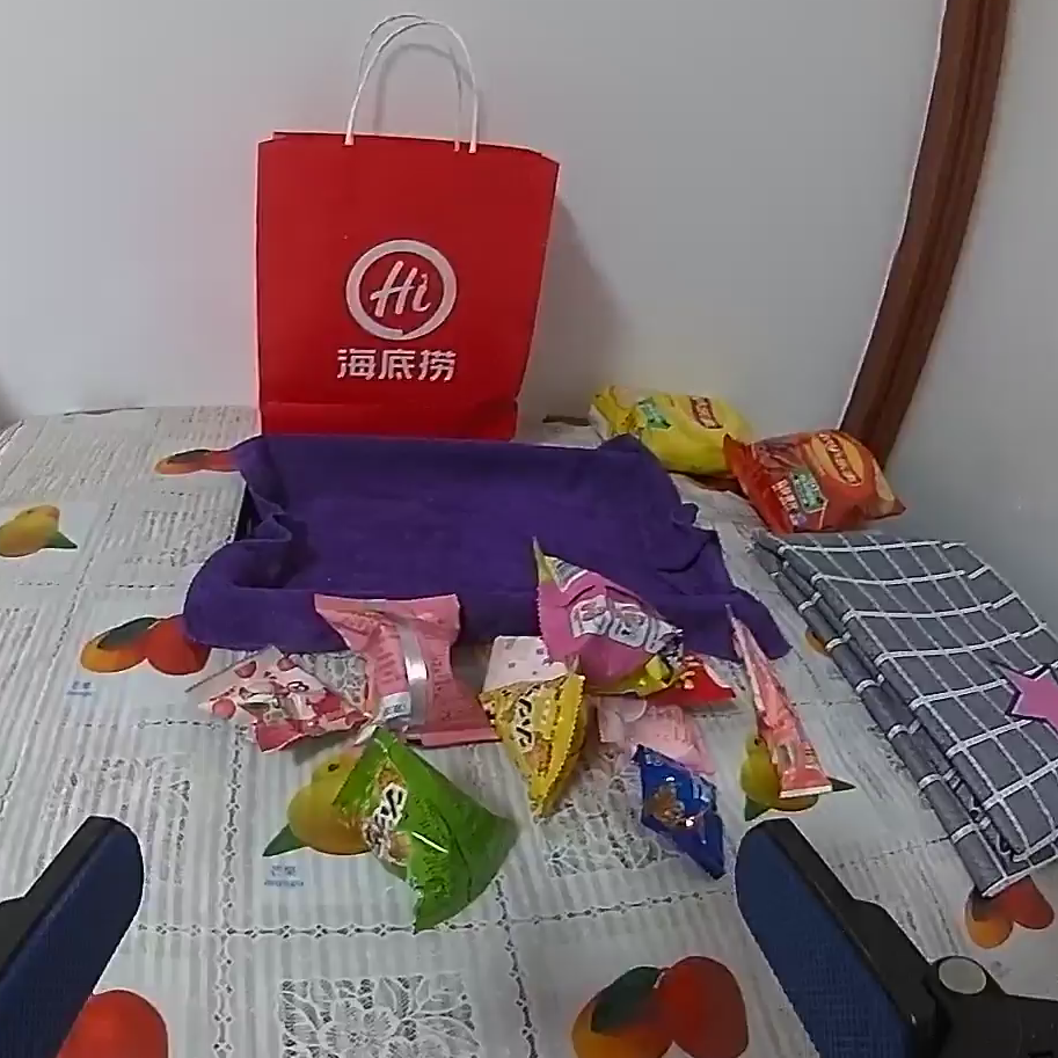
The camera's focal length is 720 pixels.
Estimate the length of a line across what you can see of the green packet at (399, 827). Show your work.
Real span ≈ 7.8 cm
Edges: (343, 785), (482, 889)
Span in the image = √((482 - 343)² + (889 - 785)²) = 174 px
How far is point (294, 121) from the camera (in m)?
0.497
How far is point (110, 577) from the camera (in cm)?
44.8
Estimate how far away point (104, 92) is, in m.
0.440
